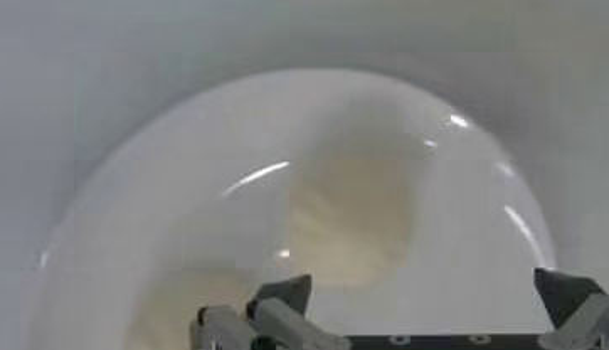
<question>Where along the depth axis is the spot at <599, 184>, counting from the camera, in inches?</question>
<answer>roughly 14.4 in</answer>
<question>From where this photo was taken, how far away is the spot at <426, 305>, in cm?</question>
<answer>roughly 35.3 cm</answer>
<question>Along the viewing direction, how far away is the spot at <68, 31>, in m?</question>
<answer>roughly 0.316 m</answer>
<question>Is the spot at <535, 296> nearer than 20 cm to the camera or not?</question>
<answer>nope</answer>
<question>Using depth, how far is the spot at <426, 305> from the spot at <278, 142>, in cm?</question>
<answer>roughly 14.2 cm</answer>
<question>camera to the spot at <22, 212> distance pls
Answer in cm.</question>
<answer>roughly 32.2 cm</answer>
